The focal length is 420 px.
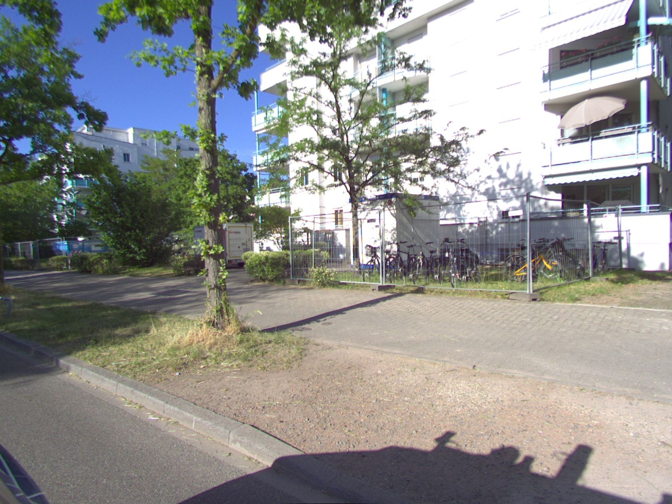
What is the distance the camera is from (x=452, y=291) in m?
9.40

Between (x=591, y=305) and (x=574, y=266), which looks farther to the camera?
(x=574, y=266)

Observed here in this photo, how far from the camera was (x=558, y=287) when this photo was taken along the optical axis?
860 cm

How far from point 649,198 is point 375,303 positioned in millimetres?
14426

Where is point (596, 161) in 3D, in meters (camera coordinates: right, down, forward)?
(9.18, -3.10, 14.83)

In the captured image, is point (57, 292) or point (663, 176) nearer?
point (57, 292)

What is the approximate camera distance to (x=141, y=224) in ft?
68.0

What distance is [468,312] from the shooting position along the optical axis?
278 inches

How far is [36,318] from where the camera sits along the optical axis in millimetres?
8726

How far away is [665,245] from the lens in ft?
43.2

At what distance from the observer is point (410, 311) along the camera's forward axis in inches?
294

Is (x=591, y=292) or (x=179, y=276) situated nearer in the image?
(x=591, y=292)

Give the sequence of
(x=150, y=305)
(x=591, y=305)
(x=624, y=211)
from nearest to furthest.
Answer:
(x=591, y=305)
(x=150, y=305)
(x=624, y=211)

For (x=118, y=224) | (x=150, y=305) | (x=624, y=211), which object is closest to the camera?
(x=150, y=305)

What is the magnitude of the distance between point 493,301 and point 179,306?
22.4 feet

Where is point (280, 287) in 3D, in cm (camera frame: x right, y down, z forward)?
(-155, 98, 1170)

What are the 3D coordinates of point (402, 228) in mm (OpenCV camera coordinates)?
(2530, -879, 15960)

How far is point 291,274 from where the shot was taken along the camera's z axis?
12662mm

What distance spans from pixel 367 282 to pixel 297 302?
2838 mm

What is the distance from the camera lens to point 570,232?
49.5 feet

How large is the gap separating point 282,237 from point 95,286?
875 cm

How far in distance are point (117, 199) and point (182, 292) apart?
39.5ft

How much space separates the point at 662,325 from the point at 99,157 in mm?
17284
